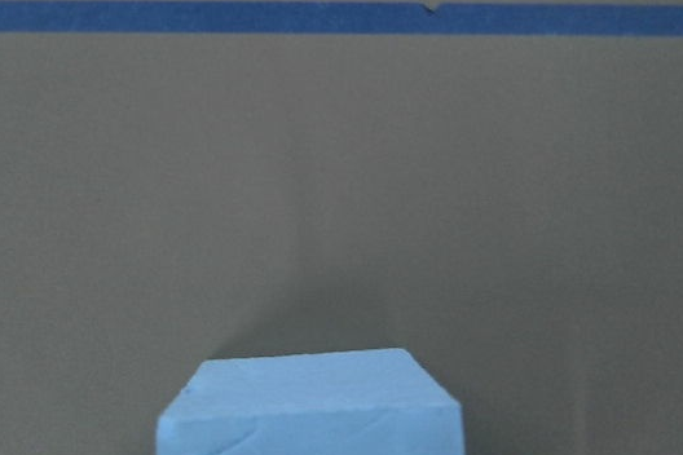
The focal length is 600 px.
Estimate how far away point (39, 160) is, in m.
0.181
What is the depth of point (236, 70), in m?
0.183
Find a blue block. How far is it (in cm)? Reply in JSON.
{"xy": [326, 433], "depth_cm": 11.8}
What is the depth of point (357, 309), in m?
0.180
